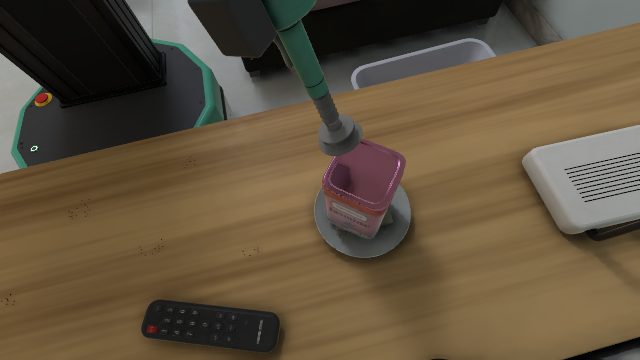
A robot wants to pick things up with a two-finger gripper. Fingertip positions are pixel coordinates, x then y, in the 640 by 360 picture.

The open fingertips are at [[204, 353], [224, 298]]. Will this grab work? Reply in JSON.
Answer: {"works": true}

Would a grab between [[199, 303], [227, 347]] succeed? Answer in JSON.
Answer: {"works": false, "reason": "too_narrow"}

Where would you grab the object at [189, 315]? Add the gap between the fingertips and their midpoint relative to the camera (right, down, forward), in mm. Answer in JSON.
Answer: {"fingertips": [[205, 355], [219, 296]], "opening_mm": 67, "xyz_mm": [-137, 184, 388]}

